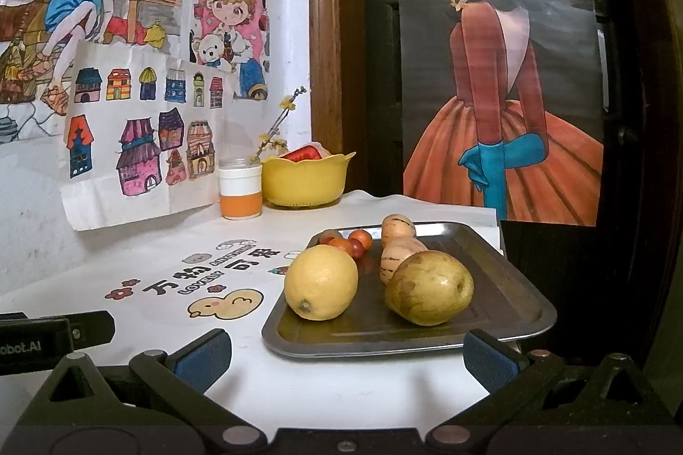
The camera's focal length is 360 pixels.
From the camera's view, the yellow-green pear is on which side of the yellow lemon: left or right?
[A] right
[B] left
A
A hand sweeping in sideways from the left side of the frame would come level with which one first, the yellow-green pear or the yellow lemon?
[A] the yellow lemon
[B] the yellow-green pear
A
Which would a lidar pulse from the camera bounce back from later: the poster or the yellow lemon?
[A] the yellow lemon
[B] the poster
B
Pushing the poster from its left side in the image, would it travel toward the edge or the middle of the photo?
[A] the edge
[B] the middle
A
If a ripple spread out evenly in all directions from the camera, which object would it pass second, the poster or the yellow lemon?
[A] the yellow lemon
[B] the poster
B
